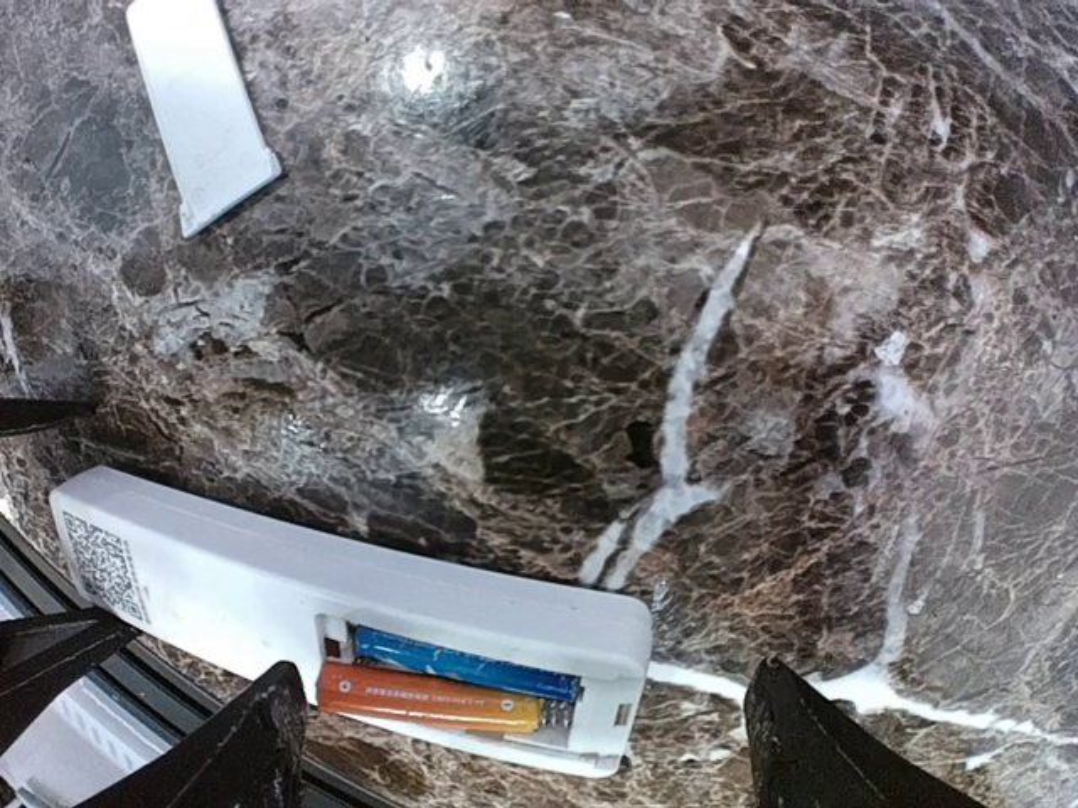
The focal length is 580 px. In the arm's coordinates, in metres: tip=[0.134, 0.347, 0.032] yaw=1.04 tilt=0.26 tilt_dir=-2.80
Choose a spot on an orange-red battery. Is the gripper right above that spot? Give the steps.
Orange-red battery: pixel (349, 689)
Going straight down, the gripper lands at: (527, 692)
Error right in the image ≈ -0.034 m
Error up in the image ≈ -0.004 m
Image right, in the arm's axes = (cos(yaw), sin(yaw)) = (cos(1.04), sin(1.04)) = (0.506, 0.862)
Image up, in the arm's axes = (-sin(yaw), cos(yaw)) = (-0.862, 0.506)
Move = error right * image right + error up * image up = -0.034 * (0.506, 0.862) + (-0.004) * (-0.862, 0.506) = (-0.014, -0.031) m
Target = tip + move = (0.134, 0.347) + (-0.014, -0.031) = (0.120, 0.316) m
Length of the move = sqrt((-0.014)^2 + (-0.031)^2) = 0.034 m
Lined up (within 0.02 m)? 0.034 >= 0.02, so no
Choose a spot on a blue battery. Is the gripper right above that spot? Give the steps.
Blue battery: pixel (379, 647)
Going straight down, the gripper lands at: (527, 692)
Error right in the image ≈ -0.028 m
Error up in the image ≈ 0.006 m
Image right, in the arm's axes = (cos(yaw), sin(yaw)) = (cos(1.04), sin(1.04)) = (0.506, 0.862)
Image up, in the arm's axes = (-sin(yaw), cos(yaw)) = (-0.862, 0.506)
Move = error right * image right + error up * image up = -0.028 * (0.506, 0.862) + 0.006 * (-0.862, 0.506) = (-0.019, -0.021) m
Target = tip + move = (0.134, 0.347) + (-0.019, -0.021) = (0.115, 0.326) m
Length of the move = sqrt((-0.019)^2 + (-0.021)^2) = 0.028 m
Lined up (within 0.02 m)? 0.028 >= 0.02, so no
